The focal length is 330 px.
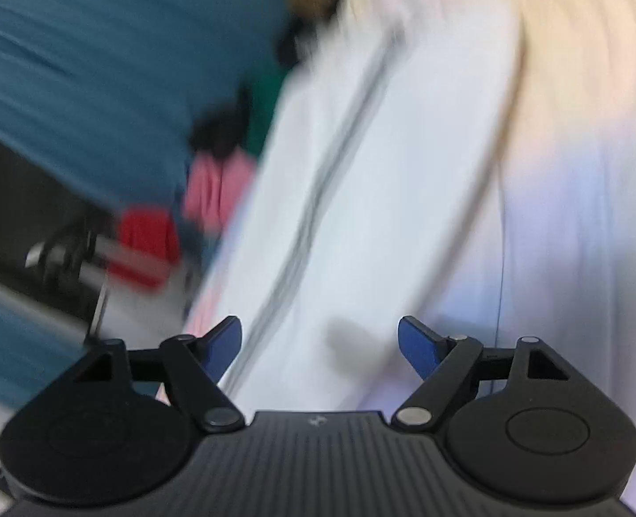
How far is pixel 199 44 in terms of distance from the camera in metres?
1.242

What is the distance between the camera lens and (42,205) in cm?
125.6

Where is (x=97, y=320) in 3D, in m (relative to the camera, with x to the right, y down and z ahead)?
(-1.201, 0.344, 1.492)

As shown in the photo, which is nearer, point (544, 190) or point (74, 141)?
point (544, 190)

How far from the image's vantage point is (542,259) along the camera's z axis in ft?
0.440

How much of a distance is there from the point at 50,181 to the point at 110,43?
749mm

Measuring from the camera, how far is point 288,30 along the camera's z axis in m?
1.352

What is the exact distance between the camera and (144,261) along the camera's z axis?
44.96 inches

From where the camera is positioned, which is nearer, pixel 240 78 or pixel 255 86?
pixel 255 86

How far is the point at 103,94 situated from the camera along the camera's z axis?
1149mm

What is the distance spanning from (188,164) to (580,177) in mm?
1511

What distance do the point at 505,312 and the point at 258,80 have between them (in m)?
1.147

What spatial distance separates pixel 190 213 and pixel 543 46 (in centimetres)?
126.8

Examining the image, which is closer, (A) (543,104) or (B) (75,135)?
(A) (543,104)

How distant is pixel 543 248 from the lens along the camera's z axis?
0.135 m

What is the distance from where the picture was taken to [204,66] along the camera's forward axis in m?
1.290

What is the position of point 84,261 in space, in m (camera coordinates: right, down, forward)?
(-0.840, 0.016, 0.971)

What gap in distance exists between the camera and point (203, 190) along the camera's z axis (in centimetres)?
118.6

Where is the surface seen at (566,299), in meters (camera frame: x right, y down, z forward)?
(0.113, 0.019, 0.118)

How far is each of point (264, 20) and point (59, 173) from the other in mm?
1216

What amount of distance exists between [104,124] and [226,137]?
2.172ft
